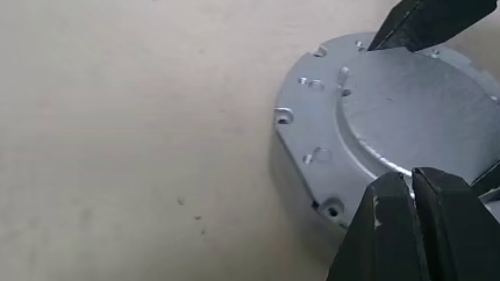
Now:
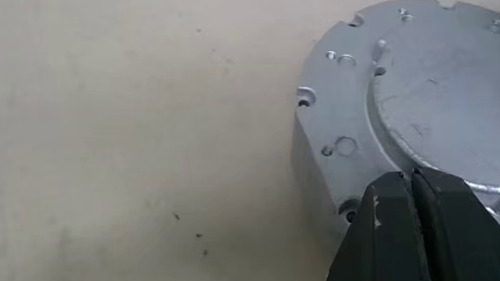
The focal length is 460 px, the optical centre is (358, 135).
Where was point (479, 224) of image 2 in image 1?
on the gripper
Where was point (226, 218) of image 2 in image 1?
[223, 216]
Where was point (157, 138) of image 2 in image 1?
[166, 150]
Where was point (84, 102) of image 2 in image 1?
[105, 119]
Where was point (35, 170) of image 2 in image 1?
[65, 173]
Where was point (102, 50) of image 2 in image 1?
[120, 76]
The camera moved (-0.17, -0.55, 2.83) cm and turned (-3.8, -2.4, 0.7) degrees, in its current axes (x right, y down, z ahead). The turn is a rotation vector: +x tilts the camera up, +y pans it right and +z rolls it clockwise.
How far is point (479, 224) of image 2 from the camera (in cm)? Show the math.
Same point in image 1: it moves with the camera, so can't triangulate
Depth ≈ 7.3 cm
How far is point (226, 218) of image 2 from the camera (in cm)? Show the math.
Same point in image 1: (223, 216)
Lens distortion: small
With the camera's turn undone = (223, 216) rotated by (3.8, 2.4, -0.7) degrees = (246, 186)
Disparity in y = 186 - 218 = -32 px
Pixels from centre = 186 - 135 = 51 px
Depth = (focal length × move down - pixels from centre × move ahead) / disparity = (460 × (-0.55) - 51 × 2.83) / (-32) = (-253 - 144.33) / (-32) = -397.33 / (-32) = 12.4 cm
